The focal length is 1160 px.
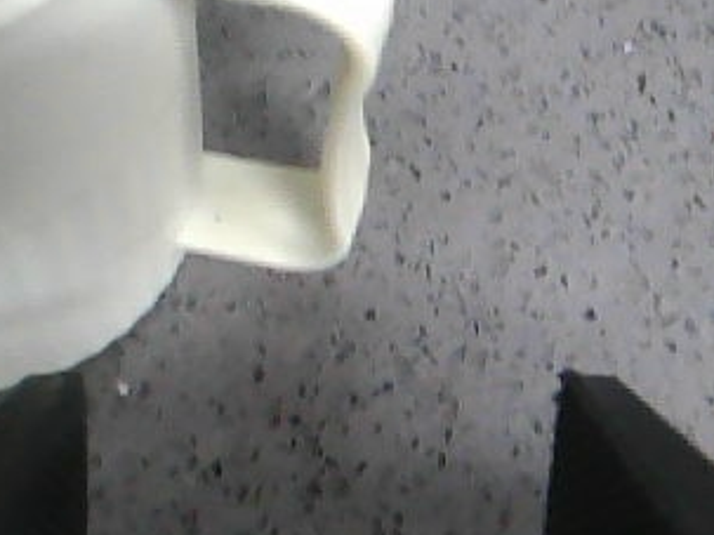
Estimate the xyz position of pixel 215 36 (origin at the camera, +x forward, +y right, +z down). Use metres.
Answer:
(0.223, -0.028, -0.045)

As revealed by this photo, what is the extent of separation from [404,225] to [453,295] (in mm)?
16

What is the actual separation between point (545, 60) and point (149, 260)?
0.300ft

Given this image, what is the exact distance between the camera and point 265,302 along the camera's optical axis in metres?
0.201

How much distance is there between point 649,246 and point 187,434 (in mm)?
88

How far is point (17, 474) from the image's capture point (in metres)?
0.099

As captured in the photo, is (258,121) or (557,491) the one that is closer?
(557,491)

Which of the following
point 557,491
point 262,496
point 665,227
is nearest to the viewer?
point 557,491

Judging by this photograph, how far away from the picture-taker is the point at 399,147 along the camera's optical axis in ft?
0.708

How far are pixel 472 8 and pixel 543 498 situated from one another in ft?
0.319

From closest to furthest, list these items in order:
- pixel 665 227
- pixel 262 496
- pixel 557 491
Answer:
pixel 557 491 → pixel 262 496 → pixel 665 227

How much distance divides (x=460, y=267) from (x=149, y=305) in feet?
0.180

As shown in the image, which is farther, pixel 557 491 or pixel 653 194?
pixel 653 194

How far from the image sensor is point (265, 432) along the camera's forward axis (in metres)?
0.191

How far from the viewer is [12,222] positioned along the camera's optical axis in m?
0.142

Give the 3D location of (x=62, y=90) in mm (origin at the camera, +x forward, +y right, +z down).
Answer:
(126, -33, -20)

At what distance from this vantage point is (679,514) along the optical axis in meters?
0.090

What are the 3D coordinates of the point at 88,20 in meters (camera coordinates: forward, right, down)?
(0.121, -0.029, -0.026)

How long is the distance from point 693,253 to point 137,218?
0.102 metres

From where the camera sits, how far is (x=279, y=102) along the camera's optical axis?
0.714 feet

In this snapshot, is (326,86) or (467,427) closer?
(467,427)

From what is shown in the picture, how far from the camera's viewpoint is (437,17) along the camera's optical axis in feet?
0.750

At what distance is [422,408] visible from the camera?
7.68 inches
